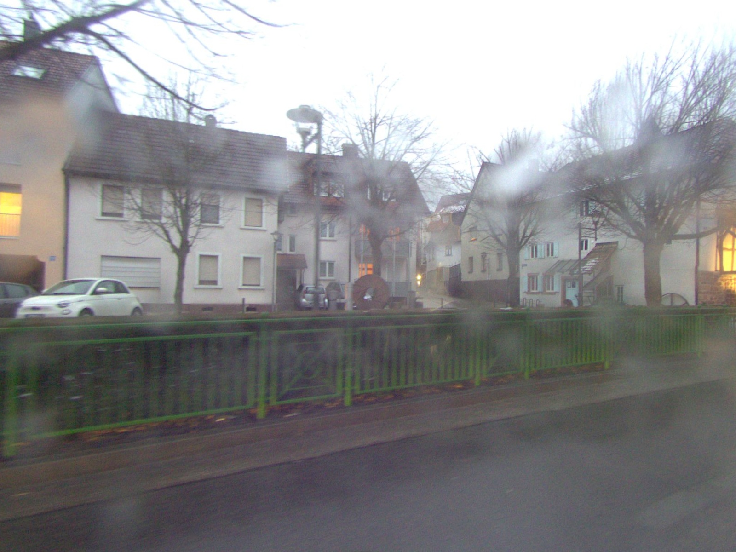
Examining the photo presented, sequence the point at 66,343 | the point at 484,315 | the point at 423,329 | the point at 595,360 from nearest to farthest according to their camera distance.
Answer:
the point at 66,343, the point at 423,329, the point at 484,315, the point at 595,360

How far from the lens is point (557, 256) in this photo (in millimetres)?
30334

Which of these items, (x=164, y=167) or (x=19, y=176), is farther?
(x=19, y=176)

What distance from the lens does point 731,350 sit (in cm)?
943

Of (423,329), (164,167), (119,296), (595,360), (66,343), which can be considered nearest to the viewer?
(66,343)

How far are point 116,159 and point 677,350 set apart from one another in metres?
14.6

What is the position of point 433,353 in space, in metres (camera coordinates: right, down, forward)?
(0.85, 0.96, 5.87)

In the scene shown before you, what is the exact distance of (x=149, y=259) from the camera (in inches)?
837

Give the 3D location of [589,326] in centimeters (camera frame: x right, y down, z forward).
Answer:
(373, 81, 765)

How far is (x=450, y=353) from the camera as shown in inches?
236

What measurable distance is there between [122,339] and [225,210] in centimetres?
1967

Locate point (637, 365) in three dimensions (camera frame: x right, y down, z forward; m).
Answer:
(4.59, 1.46, 7.73)

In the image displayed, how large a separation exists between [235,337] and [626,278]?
2666 centimetres

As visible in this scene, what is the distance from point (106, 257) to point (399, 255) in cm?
1917

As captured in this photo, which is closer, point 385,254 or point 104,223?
point 104,223

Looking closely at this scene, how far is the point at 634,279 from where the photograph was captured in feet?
83.3

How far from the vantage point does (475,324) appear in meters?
6.15

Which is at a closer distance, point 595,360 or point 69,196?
point 595,360

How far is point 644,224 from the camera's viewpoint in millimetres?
13523

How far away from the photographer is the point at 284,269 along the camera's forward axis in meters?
31.3

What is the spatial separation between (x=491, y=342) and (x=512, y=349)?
0.39 meters

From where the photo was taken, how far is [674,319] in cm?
892

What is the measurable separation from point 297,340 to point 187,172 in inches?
461
